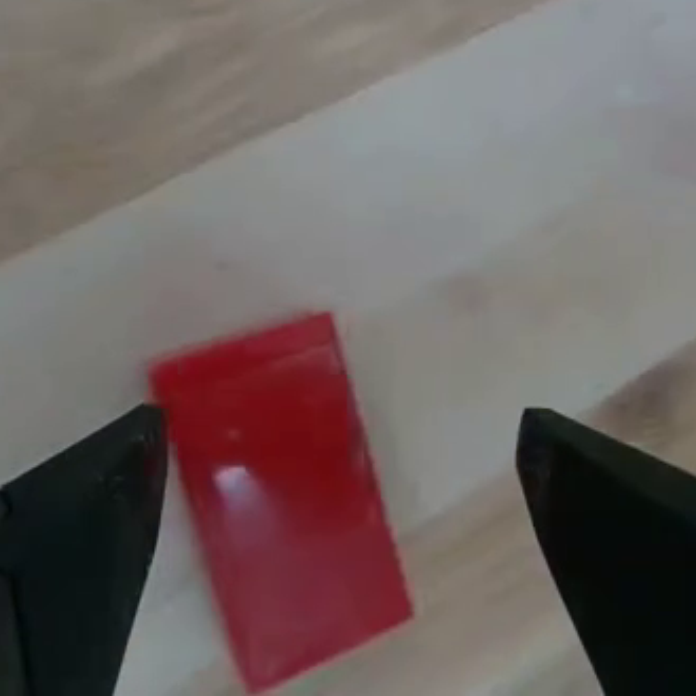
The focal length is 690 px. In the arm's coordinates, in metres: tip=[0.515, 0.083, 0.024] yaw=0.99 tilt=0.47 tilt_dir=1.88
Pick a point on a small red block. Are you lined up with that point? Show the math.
Small red block: at (280, 496)
Spot straight below the gripper: (312, 420)
Offset right in the picture ~ -0.006 m
Offset up in the picture ~ -0.013 m
Picture right, in the arm's axes = (cos(yaw), sin(yaw)) = (cos(0.99), sin(0.99)) = (0.549, 0.836)
Picture up, in the arm's axes = (-sin(yaw), cos(yaw)) = (-0.836, 0.549)
Move = offset right * picture right + offset up * picture up = -0.006 * (0.549, 0.836) + (-0.013) * (-0.836, 0.549) = (0.008, -0.012) m
Goal = tip + move = (0.515, 0.083) + (0.008, -0.012) = (0.523, 0.071) m
Distance to move = sqrt(0.008**2 + (-0.012)**2) = 0.014 m
Lined up (within 0.02 m)? 0.014 < 0.02, so yes
